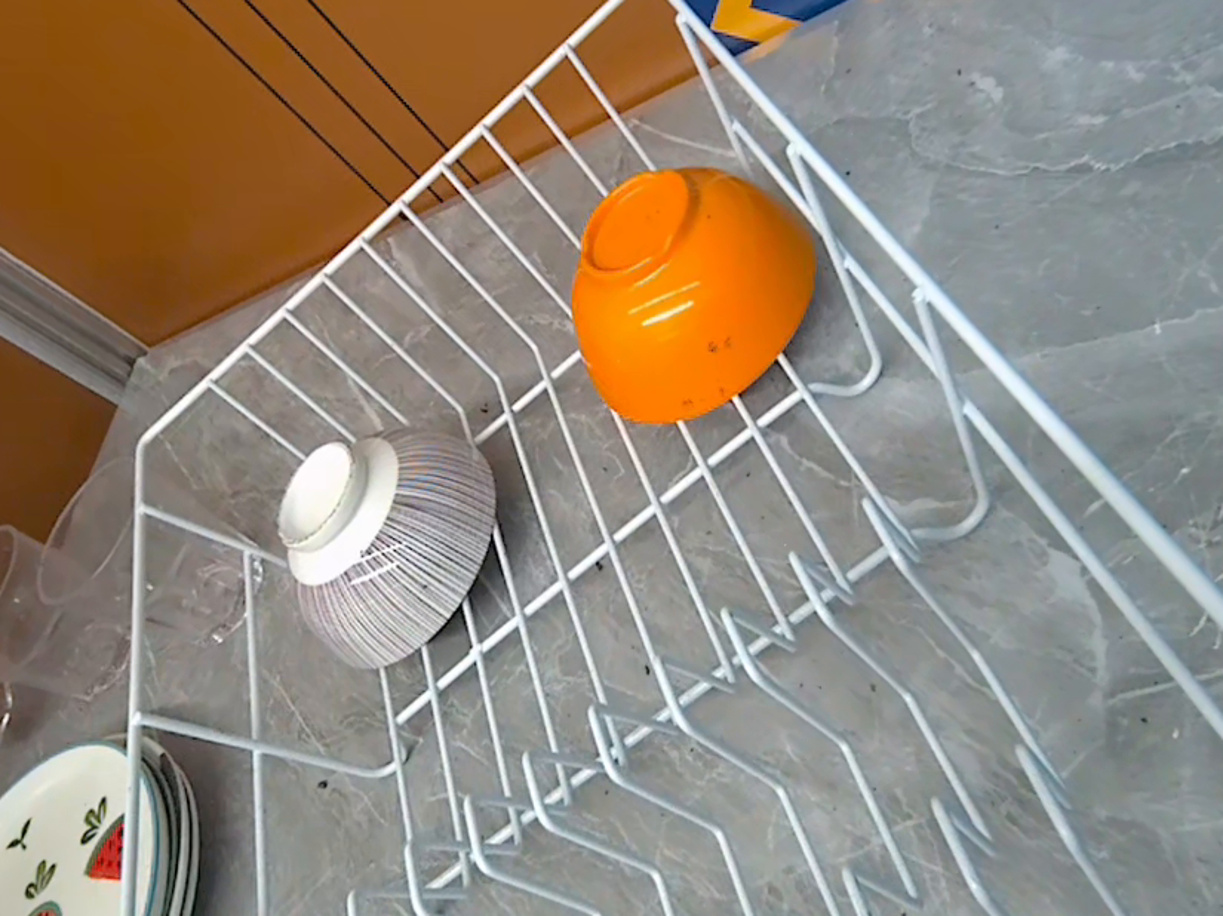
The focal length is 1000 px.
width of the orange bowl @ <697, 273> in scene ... 9.6 centimeters
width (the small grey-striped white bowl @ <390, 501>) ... 9.2 centimeters
